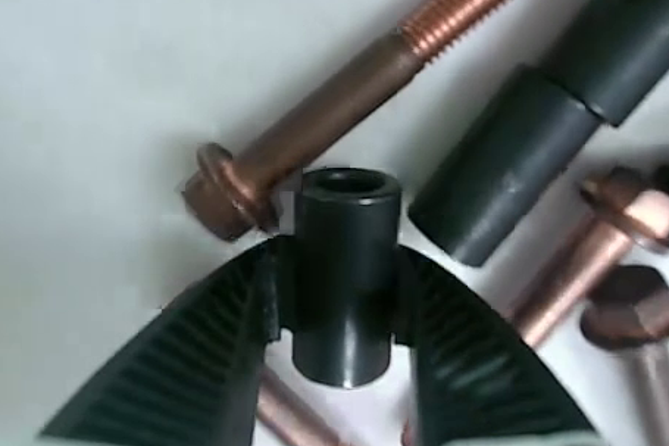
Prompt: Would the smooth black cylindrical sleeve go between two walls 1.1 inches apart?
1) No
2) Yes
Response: 2

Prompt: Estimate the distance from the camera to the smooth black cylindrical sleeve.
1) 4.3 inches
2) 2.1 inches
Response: 1

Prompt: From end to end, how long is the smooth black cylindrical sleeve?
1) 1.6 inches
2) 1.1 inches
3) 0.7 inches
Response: 1

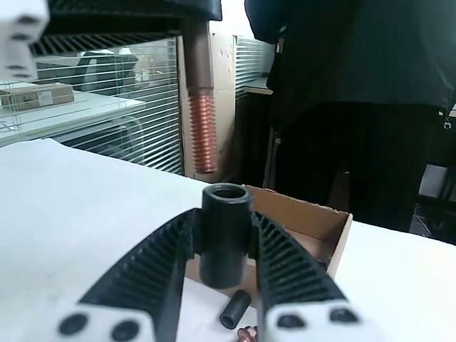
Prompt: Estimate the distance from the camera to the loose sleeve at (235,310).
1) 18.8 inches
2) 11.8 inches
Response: 2

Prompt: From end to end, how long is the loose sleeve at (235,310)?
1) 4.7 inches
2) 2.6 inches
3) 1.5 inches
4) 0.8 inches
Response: 3

